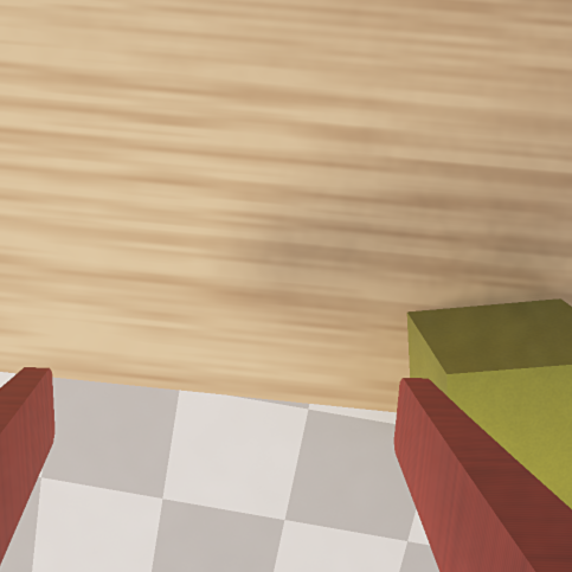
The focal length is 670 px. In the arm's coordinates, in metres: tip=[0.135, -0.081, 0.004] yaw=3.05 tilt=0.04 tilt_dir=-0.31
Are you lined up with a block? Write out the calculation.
Block: pixel (544, 396)
Spot straight below the gripper: (238, 281)
Gap right in the image: about 0.075 m
Gap up in the image: about -0.012 m
Image right, in the arm's axes = (cos(yaw), sin(yaw)) = (cos(3.05), sin(3.05)) = (-0.996, 0.091)
Image up, in the arm's axes = (-sin(yaw), cos(yaw)) = (-0.091, -0.996)
Move = gap right * image right + gap up * image up = 0.075 * (-0.996, 0.091) + (-0.012) * (-0.091, -0.996) = (-0.074, 0.019) m
Goal = tip + move = (0.135, -0.081) + (-0.074, 0.019) = (0.061, -0.062) m
Distance to move = sqrt((-0.074)^2 + 0.019^2) = 0.076 m
Lined up (within 0.02 m)? 0.076 >= 0.02, so no
